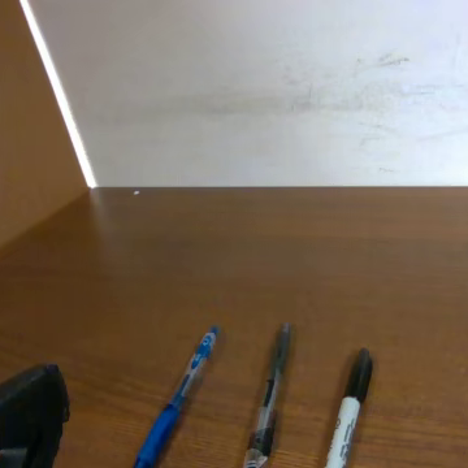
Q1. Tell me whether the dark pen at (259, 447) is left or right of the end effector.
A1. That's left.

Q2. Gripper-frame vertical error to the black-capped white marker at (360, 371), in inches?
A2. It's 5.9 in down in the gripper's frame.

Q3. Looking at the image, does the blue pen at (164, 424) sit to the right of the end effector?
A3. no

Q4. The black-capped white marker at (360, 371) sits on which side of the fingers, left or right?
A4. It's right for the black-capped white marker at (360, 371).

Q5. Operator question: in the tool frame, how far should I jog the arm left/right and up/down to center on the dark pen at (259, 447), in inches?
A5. Move the gripper 0.4 in left and 6.5 in down.

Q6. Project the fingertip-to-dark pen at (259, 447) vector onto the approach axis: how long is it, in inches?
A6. About 4.3 in along the axis.

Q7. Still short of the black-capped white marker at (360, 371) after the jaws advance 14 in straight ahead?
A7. no

